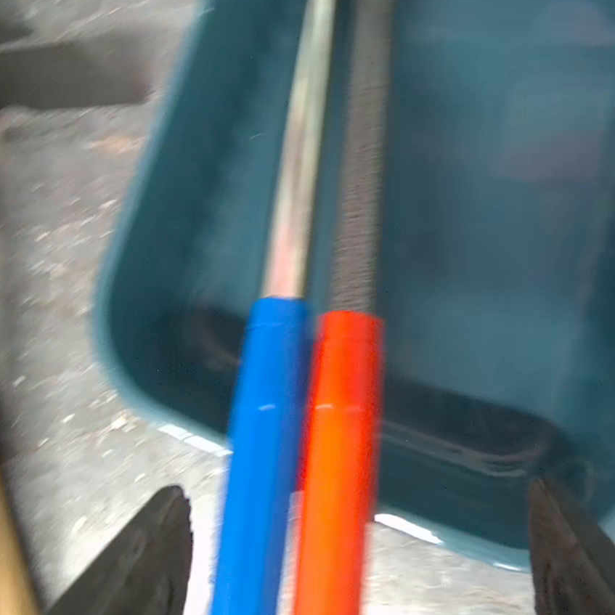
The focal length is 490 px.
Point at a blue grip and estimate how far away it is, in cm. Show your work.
Location: (271, 388)
Endpoints: (228, 468), (298, 475)
Size in pixels = √((298 − 228)² + (475 − 468)²) = 70 px
Physical size ≈ 2.6 cm
Depth = focal length × physical size ÷ size in pixels = 490 × 2.6 ÷ 70 = 18.2 cm
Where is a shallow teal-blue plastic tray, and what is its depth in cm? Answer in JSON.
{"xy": [556, 98], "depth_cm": 28.9}
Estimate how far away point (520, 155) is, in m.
0.287
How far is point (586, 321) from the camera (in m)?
0.258
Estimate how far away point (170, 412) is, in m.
0.209
